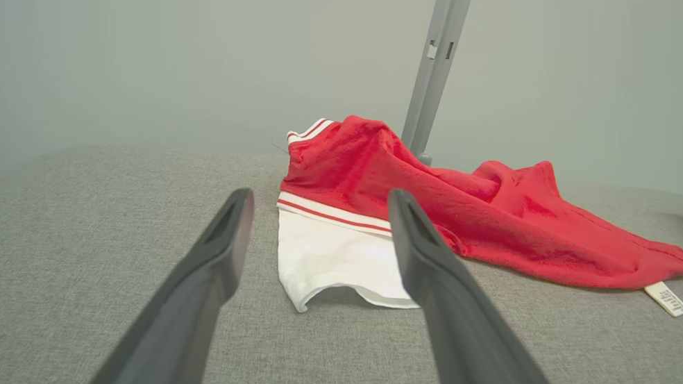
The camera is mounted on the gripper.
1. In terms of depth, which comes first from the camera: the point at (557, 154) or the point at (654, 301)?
the point at (654, 301)
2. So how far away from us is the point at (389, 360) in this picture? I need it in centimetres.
roughly 22.3 cm
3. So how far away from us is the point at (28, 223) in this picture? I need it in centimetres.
roughly 26.3 cm
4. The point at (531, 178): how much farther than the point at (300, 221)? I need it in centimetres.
roughly 11.3 cm
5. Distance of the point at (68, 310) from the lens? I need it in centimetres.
roughly 20.5 cm
